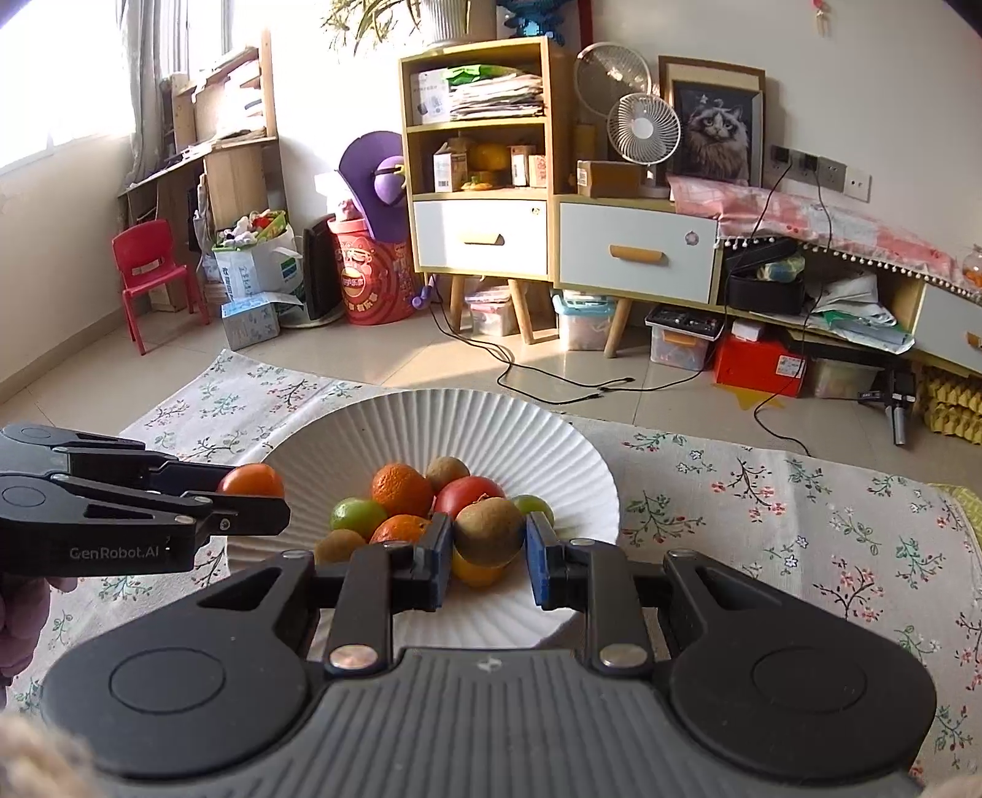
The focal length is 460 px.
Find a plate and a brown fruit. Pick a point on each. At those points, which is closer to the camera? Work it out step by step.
Plate: at (506, 439), depth ≈ 28.4 cm
Brown fruit: at (445, 469), depth ≈ 25.5 cm
Comparison: 25.5 < 28.4
Closer to the camera: brown fruit
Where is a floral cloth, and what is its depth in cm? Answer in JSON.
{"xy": [782, 508], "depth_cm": 24.2}
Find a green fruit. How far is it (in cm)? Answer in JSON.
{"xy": [356, 514], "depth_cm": 22.6}
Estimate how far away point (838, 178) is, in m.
0.796
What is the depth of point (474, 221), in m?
1.042
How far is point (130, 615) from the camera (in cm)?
19.9
